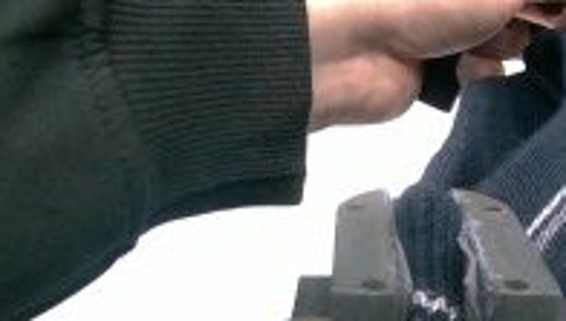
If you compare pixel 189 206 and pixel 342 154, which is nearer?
pixel 189 206

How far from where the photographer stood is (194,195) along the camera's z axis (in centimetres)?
18.6

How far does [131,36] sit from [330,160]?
297 mm

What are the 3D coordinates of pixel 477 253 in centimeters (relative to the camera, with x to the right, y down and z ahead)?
(2.8, 1.3, 8.6)

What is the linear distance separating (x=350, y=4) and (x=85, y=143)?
8.2 cm

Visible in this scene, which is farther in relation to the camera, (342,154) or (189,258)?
(342,154)

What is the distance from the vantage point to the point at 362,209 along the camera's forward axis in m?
0.104

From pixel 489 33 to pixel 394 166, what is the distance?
0.784 feet

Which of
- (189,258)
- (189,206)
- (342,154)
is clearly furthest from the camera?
(342,154)

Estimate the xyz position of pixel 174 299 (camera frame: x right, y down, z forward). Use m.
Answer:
(-0.055, 0.073, 0.333)

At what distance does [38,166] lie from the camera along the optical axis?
0.499 ft

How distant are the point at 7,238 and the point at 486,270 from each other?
112mm

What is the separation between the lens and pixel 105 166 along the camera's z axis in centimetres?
15.9

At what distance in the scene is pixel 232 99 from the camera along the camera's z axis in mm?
175

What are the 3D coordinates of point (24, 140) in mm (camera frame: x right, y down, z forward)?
(-57, -4, 151)

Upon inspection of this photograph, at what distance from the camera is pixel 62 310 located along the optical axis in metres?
0.332

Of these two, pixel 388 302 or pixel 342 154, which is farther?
pixel 342 154

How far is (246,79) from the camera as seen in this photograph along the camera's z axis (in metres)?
0.175

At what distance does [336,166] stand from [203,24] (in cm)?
28.2

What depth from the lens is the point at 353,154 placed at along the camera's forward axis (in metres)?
0.456

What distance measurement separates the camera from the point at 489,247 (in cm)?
8.7

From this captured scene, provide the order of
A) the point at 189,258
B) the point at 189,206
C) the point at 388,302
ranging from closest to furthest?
the point at 388,302 < the point at 189,206 < the point at 189,258
